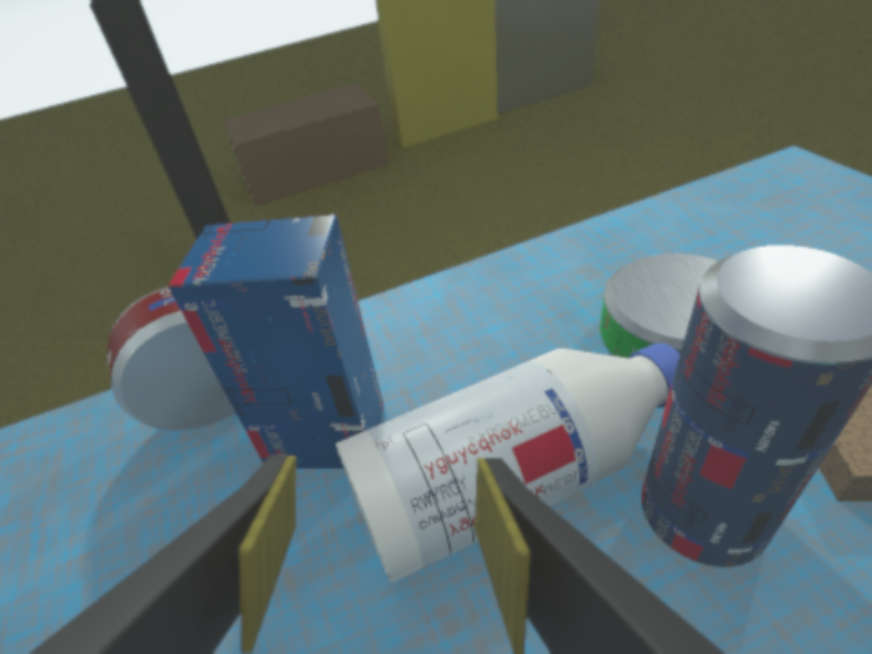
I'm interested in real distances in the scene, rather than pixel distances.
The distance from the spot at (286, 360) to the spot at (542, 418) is 0.114 m.
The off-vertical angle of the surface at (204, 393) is 0 deg.
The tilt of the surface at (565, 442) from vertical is 42 deg.
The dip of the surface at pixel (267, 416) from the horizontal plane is 90 deg.
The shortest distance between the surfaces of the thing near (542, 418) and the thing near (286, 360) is 0.007 m.
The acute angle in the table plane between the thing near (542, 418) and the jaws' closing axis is 23 deg.
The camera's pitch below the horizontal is 42 deg.
